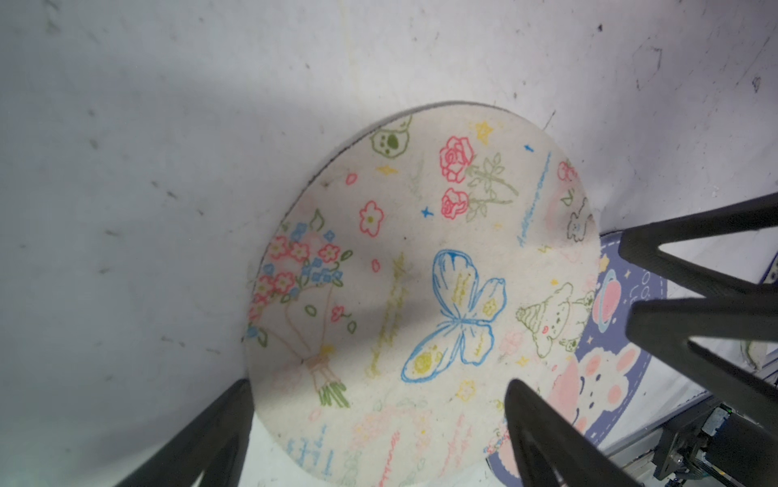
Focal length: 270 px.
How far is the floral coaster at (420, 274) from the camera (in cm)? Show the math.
Physical size ≈ 16.7 cm
Edges: (275, 438), (564, 155)
Size in pixels = √((564 - 275)² + (438 - 155)²) = 404 px
Distance from the camera = focal length × physical size / size in pixels = 270 × 16.7 / 404 = 11.2 cm
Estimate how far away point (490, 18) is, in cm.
9.8
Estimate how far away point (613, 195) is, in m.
0.152
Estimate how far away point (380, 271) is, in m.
0.104
